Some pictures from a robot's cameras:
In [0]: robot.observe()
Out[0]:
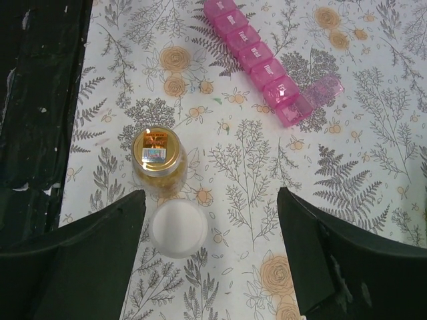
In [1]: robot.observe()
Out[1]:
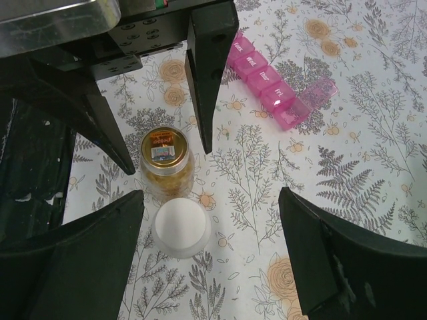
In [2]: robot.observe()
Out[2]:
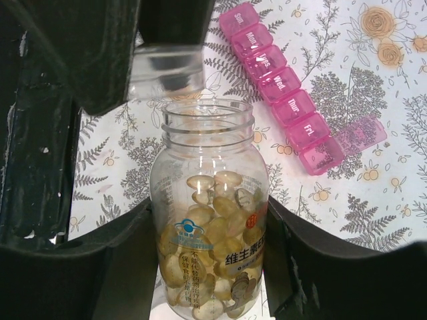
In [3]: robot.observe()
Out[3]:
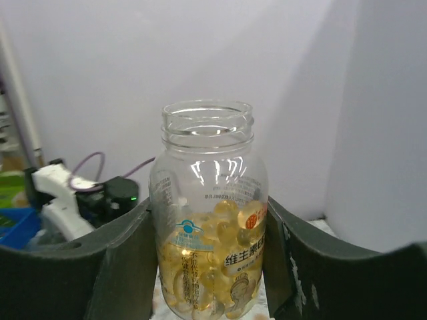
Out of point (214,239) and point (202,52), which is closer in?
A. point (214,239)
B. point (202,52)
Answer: A
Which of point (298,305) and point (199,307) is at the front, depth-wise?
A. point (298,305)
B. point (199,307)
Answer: A
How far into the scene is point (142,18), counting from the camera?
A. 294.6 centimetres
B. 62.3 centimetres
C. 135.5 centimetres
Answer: B
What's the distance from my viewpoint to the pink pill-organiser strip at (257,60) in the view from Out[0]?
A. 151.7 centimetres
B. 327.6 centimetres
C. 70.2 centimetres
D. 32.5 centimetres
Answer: D
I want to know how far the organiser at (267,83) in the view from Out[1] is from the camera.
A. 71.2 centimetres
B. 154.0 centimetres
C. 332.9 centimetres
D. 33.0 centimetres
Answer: D
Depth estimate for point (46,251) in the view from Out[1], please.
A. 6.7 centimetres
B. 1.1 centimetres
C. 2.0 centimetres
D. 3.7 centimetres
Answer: A
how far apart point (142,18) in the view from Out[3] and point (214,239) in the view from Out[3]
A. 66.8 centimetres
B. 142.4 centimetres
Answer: A
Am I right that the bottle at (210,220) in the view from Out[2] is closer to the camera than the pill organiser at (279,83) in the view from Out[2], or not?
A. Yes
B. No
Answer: A
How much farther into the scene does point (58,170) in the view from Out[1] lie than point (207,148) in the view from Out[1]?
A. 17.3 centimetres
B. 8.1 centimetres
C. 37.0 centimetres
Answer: B
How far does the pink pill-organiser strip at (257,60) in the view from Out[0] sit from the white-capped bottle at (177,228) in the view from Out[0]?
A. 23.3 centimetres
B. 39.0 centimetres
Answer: A
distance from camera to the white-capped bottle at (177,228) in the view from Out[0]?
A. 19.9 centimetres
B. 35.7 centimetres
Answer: A
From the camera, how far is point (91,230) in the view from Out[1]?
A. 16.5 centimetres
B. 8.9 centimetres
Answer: B
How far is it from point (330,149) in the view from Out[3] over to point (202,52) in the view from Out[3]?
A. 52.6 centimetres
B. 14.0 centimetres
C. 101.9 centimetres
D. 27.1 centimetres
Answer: A
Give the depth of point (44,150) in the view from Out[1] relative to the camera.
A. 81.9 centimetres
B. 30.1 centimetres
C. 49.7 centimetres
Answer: B
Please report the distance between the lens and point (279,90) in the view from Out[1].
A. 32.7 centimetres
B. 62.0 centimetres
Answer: A
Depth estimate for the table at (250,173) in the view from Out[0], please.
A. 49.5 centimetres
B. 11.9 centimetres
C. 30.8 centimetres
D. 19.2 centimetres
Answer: C
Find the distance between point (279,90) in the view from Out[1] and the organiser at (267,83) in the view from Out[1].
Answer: 1.7 centimetres
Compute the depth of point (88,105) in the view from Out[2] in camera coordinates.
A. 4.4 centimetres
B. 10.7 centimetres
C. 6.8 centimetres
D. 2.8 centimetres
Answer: C
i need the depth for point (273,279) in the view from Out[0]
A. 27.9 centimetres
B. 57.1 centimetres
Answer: A
